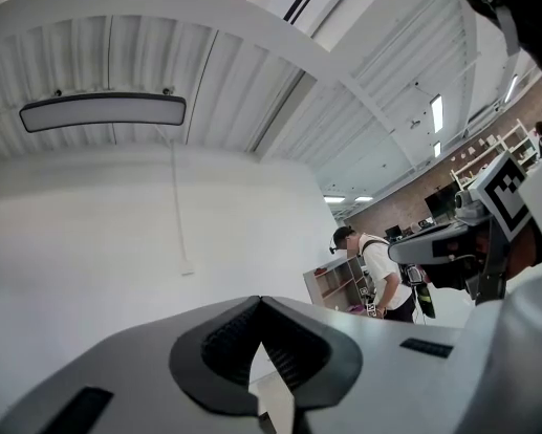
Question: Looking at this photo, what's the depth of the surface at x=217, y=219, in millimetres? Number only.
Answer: 1233

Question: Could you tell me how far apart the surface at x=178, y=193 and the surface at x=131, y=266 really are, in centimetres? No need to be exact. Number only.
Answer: 65

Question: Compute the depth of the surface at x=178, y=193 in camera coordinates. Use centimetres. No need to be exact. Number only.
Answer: 115

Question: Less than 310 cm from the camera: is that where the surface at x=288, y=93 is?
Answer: yes

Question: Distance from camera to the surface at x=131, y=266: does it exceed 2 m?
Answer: no

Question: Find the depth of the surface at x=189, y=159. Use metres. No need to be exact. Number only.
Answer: 1.34

